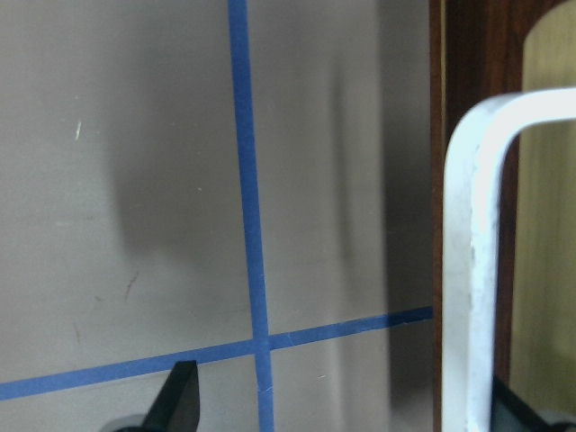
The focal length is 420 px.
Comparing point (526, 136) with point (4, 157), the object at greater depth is point (4, 157).
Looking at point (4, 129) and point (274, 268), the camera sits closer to point (4, 129).
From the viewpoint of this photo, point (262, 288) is 25.2 cm away.
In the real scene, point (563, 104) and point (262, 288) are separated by 17.6 cm, point to point.
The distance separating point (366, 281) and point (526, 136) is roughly 14.1 cm.
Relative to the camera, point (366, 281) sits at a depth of 27.3 cm.
